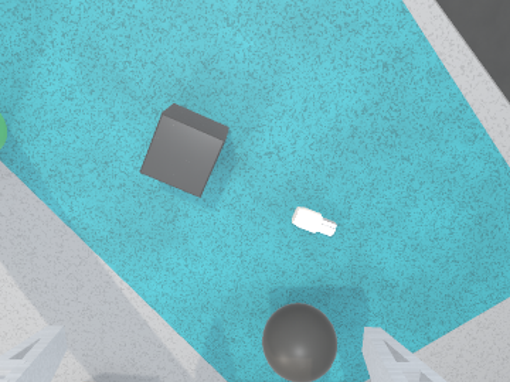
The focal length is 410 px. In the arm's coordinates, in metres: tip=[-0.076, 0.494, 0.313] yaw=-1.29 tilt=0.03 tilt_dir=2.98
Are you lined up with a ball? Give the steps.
Ball: pixel (299, 343)
Where the gripper would land: (238, 151)
Gap right in the image: about 0.051 m
Gap up in the image: about -0.147 m
Image right, in the arm's axes = (cos(yaw), sin(yaw)) = (cos(-1.29), sin(-1.29)) = (0.277, -0.961)
Image up, in the arm's axes = (-sin(yaw), cos(yaw)) = (0.961, 0.277)
Move = gap right * image right + gap up * image up = 0.051 * (0.277, -0.961) + (-0.147) * (0.961, 0.277) = (-0.127, -0.090) m
New position = tip + move = (-0.076, 0.494) + (-0.127, -0.090) = (-0.203, 0.404) m
Distance to move = sqrt((-0.127)^2 + (-0.090)^2) = 0.156 m
Lined up (within 0.02 m)? 0.156 >= 0.02, so no
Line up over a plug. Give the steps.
Plug: pixel (313, 221)
Where the gripper would land: (238, 151)
Gap right in the image: about 0.065 m
Gap up in the image: about -0.058 m
Image right, in the arm's axes = (cos(yaw), sin(yaw)) = (cos(-1.29), sin(-1.29)) = (0.277, -0.961)
Image up, in the arm's axes = (-sin(yaw), cos(yaw)) = (0.961, 0.277)
Move = gap right * image right + gap up * image up = 0.065 * (0.277, -0.961) + (-0.058) * (0.961, 0.277) = (-0.038, -0.079) m
New position = tip + move = (-0.076, 0.494) + (-0.038, -0.079) = (-0.114, 0.415) m
Distance to move = sqrt((-0.038)^2 + (-0.079)^2) = 0.088 m
Already lined up (within 0.02 m)? 0.088 >= 0.02, so no
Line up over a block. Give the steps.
Block: pixel (184, 149)
Where the gripper would land: (238, 151)
Gap right in the image: about -0.036 m
Gap up in the image: about 0.015 m
Image right, in the arm's axes = (cos(yaw), sin(yaw)) = (cos(-1.29), sin(-1.29)) = (0.277, -0.961)
Image up, in the arm's axes = (-sin(yaw), cos(yaw)) = (0.961, 0.277)
Move = gap right * image right + gap up * image up = -0.036 * (0.277, -0.961) + 0.015 * (0.961, 0.277) = (0.004, 0.039) m
New position = tip + move = (-0.076, 0.494) + (0.004, 0.039) = (-0.072, 0.533) m
Distance to move = sqrt(0.004^2 + 0.039^2) = 0.039 m
Already lined up (within 0.02 m)? 0.039 >= 0.02, so no
